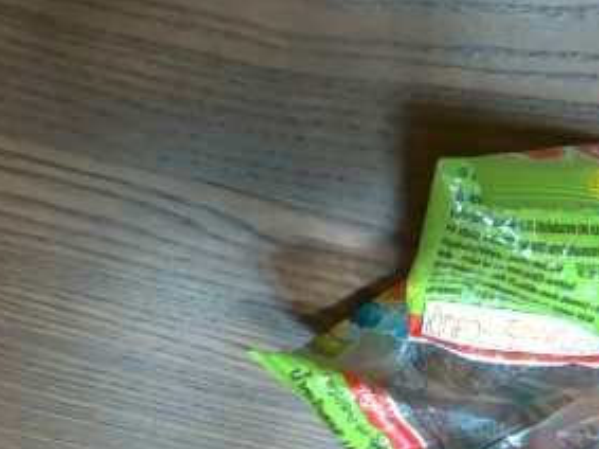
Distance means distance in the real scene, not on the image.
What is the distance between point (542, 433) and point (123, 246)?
14.2cm

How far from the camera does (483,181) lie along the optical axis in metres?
0.167

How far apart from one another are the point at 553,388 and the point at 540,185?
0.225ft

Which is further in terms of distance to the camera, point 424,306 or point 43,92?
point 43,92

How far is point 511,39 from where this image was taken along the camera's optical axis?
18.9 cm

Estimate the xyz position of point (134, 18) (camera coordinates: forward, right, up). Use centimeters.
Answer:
(19.2, -4.7, 5.9)

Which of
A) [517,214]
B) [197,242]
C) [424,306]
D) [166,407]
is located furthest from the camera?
[166,407]

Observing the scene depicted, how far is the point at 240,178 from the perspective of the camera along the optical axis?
0.214m

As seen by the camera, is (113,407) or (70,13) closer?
(70,13)

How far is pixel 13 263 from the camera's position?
234mm

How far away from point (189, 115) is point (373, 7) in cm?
6.3

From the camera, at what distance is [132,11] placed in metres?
0.192

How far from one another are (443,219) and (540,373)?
6.4 centimetres

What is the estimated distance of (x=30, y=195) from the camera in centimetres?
22.2

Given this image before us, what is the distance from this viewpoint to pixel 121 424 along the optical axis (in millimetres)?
265

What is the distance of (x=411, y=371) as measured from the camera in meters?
0.204

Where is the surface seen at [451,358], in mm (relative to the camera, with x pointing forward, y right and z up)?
(203, 44, -39)

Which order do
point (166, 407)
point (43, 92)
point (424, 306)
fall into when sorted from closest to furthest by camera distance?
1. point (424, 306)
2. point (43, 92)
3. point (166, 407)

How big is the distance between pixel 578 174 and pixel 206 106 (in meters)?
0.105

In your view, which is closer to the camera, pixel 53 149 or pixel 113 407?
pixel 53 149

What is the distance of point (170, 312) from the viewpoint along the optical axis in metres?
0.239

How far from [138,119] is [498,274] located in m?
0.113

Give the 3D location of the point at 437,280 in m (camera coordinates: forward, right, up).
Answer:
(0.177, 0.035, -0.014)
